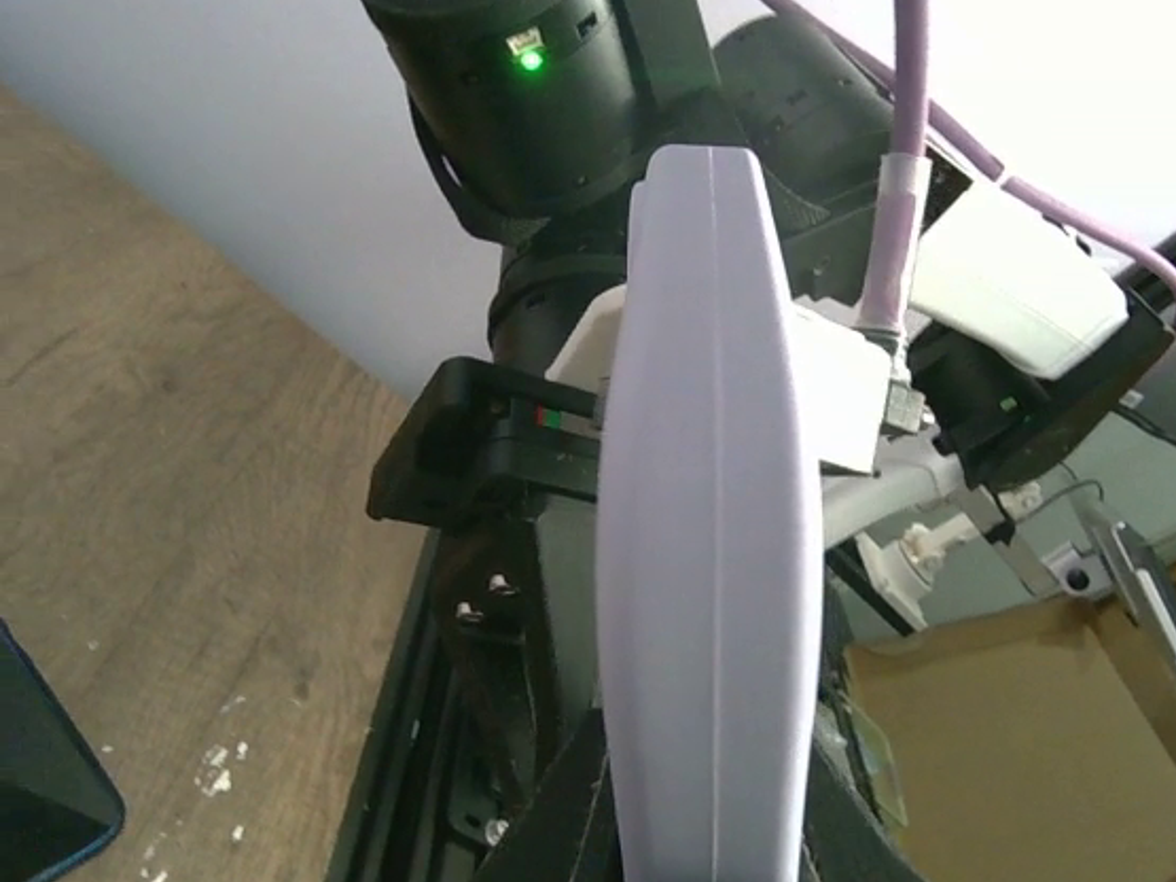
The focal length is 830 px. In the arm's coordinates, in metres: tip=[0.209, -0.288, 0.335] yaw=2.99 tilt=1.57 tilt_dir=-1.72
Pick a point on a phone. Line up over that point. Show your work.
Phone: pixel (64, 810)
Where the gripper would land: below the image
Error right in the image: about -0.025 m
Error up in the image: about 0.159 m
Image right, in the arm's axes = (cos(yaw), sin(yaw)) = (cos(2.99), sin(2.99)) = (-0.989, 0.151)
Image up, in the arm's axes = (-sin(yaw), cos(yaw)) = (-0.151, -0.989)
Move = error right * image right + error up * image up = -0.025 * (-0.989, 0.151) + 0.159 * (-0.151, -0.989) = (0.001, -0.161) m
Goal = tip + move = (0.209, -0.288) + (0.001, -0.161) = (0.210, -0.449) m
Distance to move = sqrt(0.001^2 + (-0.161)^2) = 0.161 m
Lined up before moving (within 0.02 m)? 0.161 >= 0.02, so no
